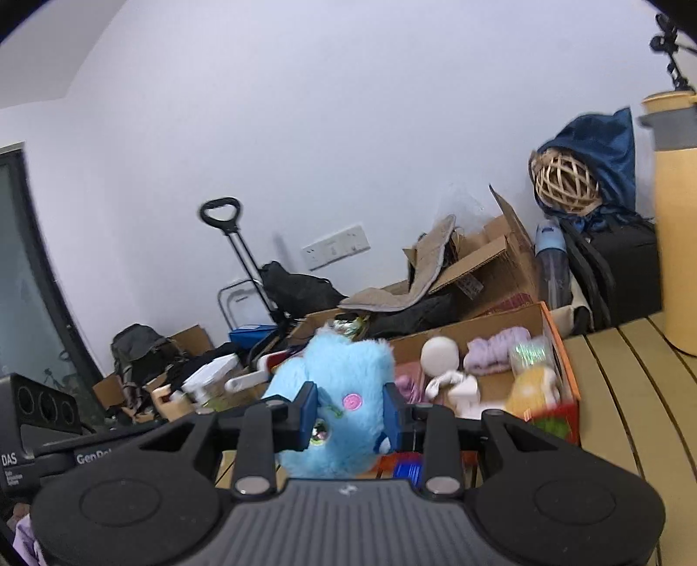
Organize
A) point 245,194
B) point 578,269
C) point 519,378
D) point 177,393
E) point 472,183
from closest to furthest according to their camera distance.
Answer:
point 519,378 < point 578,269 < point 177,393 < point 472,183 < point 245,194

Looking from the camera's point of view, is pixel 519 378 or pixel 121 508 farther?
pixel 519 378

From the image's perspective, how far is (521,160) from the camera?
79.8 cm

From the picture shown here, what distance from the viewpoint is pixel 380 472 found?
0.359m

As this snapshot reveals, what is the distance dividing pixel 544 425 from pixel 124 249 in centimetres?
204.0

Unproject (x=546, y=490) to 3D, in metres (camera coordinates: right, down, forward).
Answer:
(0.037, 0.034, 0.047)

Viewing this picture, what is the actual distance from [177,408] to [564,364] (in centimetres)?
70.3

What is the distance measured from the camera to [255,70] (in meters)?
0.926

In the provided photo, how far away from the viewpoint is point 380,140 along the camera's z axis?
36.47 inches

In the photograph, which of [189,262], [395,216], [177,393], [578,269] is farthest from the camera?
[189,262]

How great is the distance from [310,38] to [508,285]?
1.038 meters

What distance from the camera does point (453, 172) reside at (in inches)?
35.23

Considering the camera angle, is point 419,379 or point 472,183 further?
point 472,183

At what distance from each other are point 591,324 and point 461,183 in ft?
2.093

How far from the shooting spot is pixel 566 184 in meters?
0.649

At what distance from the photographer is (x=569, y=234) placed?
1.924ft

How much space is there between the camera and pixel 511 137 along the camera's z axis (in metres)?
0.779

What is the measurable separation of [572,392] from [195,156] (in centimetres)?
146.9

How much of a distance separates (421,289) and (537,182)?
50.8 centimetres

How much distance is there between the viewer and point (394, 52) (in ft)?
2.530

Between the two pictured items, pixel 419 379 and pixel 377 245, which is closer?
pixel 419 379

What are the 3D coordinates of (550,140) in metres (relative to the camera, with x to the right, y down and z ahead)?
(0.542, -0.472, 0.662)

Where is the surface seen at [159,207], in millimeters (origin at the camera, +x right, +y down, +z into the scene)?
(-937, -526, 1332)
